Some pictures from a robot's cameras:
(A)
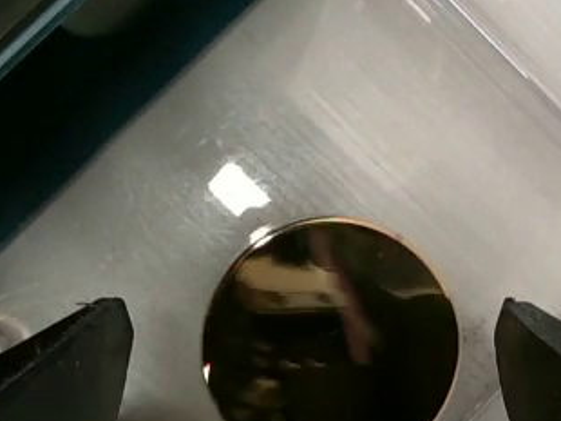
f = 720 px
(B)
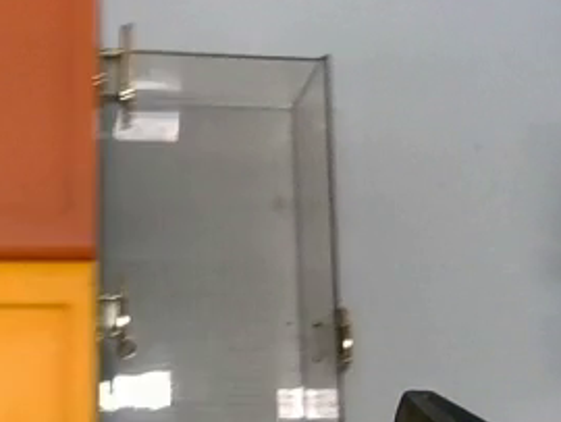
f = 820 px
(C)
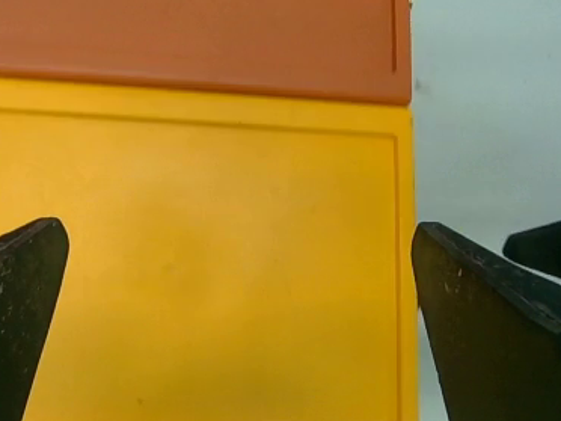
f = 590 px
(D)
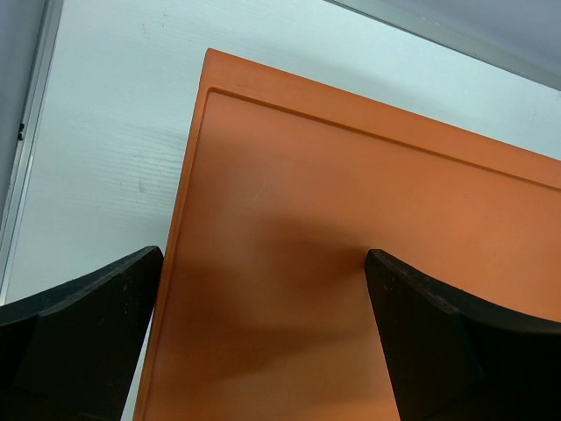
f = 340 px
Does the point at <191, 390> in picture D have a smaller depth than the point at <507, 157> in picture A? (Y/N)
Y
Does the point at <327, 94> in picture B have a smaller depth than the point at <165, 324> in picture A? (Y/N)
N
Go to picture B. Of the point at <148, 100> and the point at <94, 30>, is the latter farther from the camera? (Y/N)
N
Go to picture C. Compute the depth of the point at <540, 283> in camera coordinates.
4.1 in
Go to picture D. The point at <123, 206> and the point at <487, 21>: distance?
18.5 in
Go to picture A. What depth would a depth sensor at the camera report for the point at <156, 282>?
8.0 in
